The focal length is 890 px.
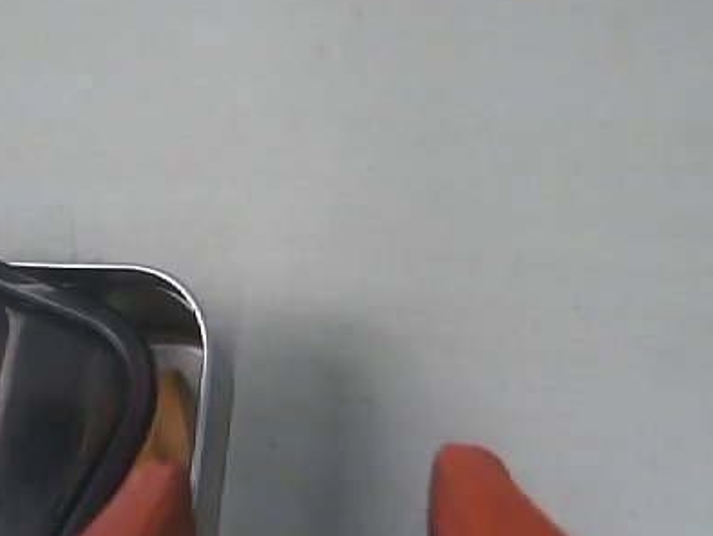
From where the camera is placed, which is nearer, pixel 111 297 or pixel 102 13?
pixel 111 297

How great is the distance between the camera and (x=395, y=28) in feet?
1.409

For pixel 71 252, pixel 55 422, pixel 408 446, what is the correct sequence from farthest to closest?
1. pixel 71 252
2. pixel 408 446
3. pixel 55 422

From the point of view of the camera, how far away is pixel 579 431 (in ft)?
1.140

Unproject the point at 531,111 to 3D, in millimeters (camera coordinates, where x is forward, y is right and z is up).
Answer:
(400, 77, 69)

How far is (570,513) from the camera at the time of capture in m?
0.338

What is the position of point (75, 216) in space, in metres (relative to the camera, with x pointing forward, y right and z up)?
(0.427, -0.136, 0.025)

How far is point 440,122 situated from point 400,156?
0.078 ft

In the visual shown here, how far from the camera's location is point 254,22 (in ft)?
1.466

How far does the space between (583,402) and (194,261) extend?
0.180 m

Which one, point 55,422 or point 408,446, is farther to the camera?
point 408,446

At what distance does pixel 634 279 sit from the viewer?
0.365m

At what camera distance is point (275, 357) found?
1.252 ft

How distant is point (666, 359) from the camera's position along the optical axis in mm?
351

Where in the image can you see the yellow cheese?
(163, 411)

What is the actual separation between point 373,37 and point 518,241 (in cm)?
12.6

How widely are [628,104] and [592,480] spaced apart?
0.529 ft

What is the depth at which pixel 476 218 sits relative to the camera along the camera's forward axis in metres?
0.387
